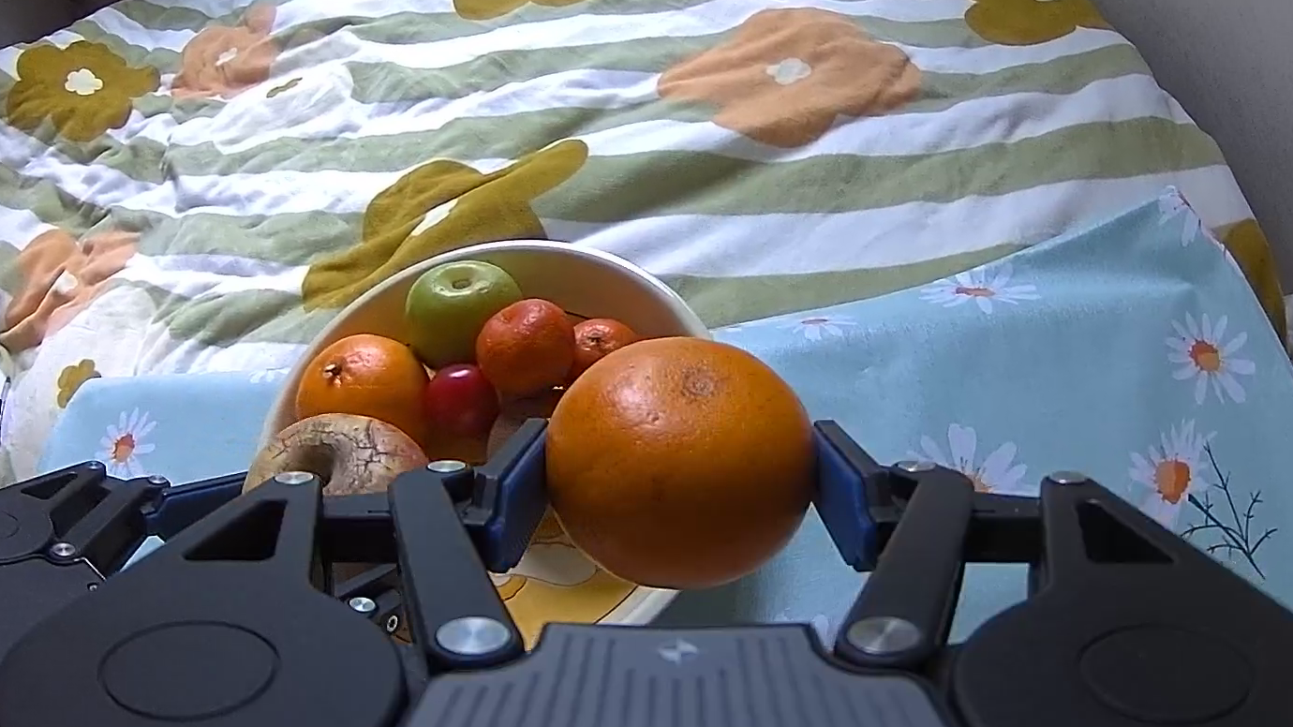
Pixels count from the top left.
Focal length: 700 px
> In the photo, is the green apple further right or further left than the large orange at <678, 451>?
left
> Horizontal direction for moving the blue daisy cloth at <1122, 353> to the green apple? (left/right)
left
> Picture-wise, does getting the green apple to the large orange at <678, 451> require moving it down or up?
down
